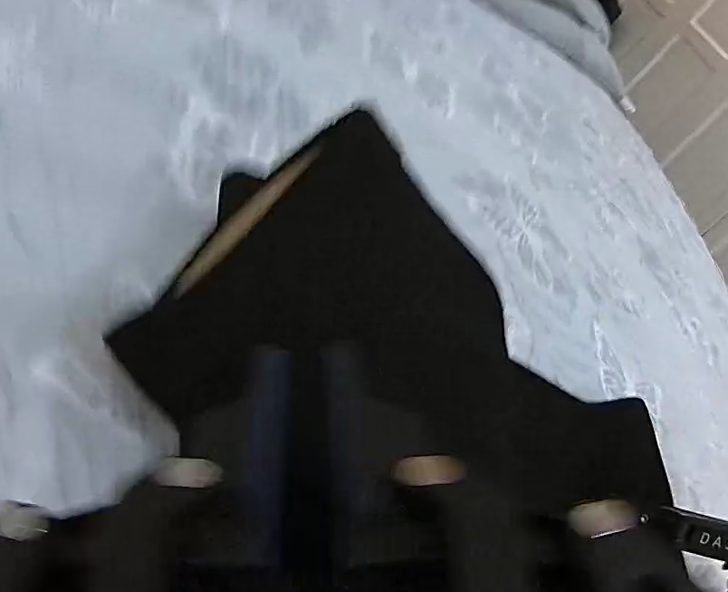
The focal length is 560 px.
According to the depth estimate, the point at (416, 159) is 461 mm from the camera.
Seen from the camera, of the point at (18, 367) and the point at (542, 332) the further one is the point at (542, 332).
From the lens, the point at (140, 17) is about 353 mm away.
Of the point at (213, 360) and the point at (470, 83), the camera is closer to the point at (213, 360).
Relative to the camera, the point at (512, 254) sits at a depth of 468 mm.
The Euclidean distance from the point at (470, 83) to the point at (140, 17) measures 432 mm.
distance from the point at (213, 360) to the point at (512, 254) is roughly 307 mm
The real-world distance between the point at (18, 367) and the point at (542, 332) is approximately 363 mm.
